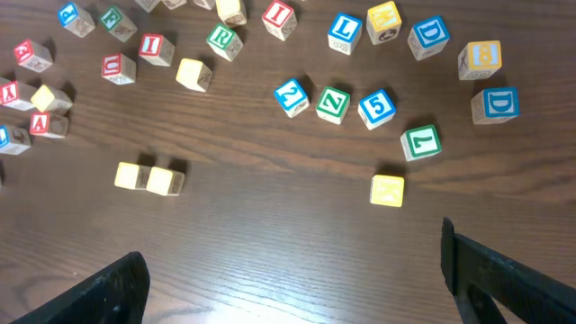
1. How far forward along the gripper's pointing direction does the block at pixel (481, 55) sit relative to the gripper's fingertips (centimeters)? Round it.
25
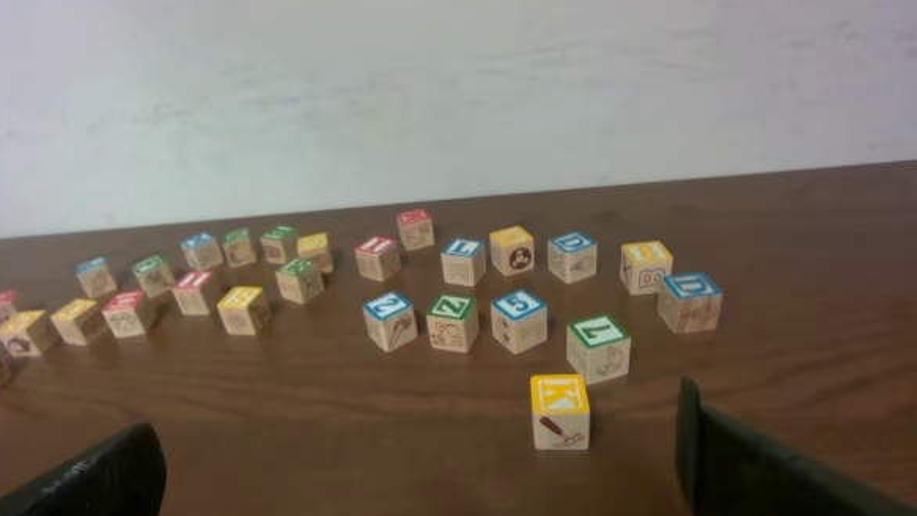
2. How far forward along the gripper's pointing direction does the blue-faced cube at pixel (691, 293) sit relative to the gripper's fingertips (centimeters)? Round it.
24
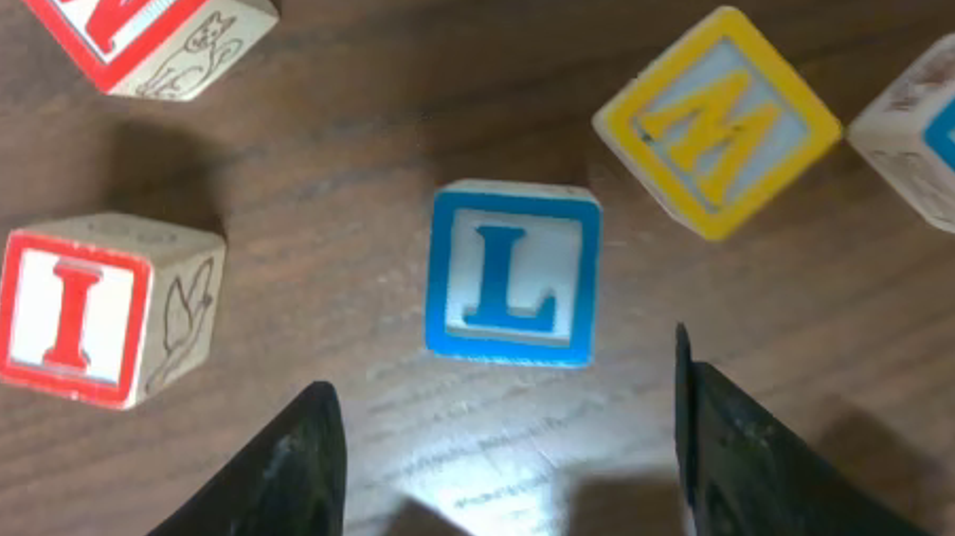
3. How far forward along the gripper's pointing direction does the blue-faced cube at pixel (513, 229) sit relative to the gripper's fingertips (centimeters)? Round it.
3
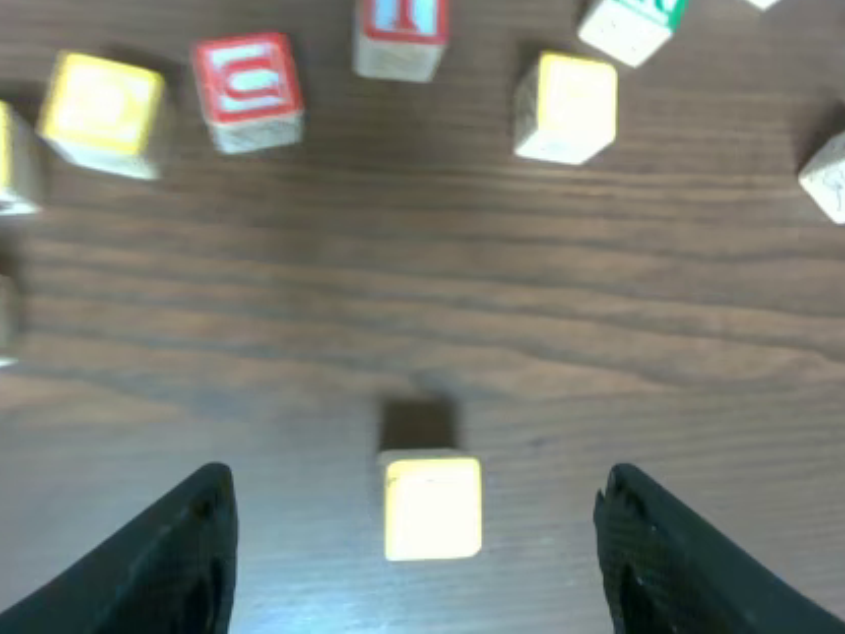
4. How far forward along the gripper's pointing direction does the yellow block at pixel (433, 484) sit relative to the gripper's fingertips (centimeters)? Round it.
9
